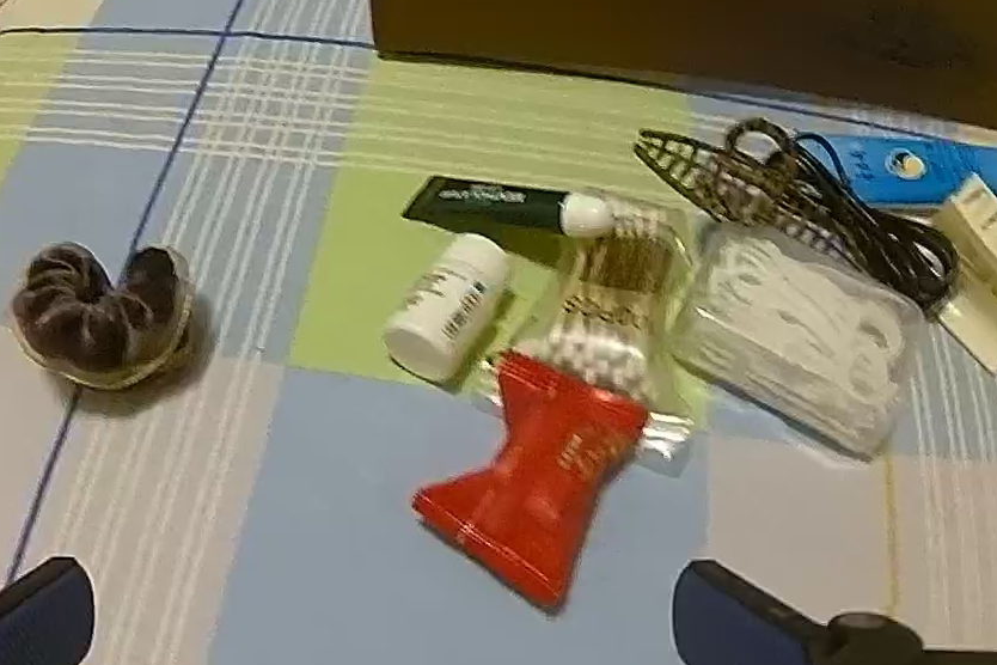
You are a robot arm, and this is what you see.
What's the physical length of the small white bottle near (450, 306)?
Roughly 2.1 inches.
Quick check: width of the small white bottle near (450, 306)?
Maybe 1.1 inches.
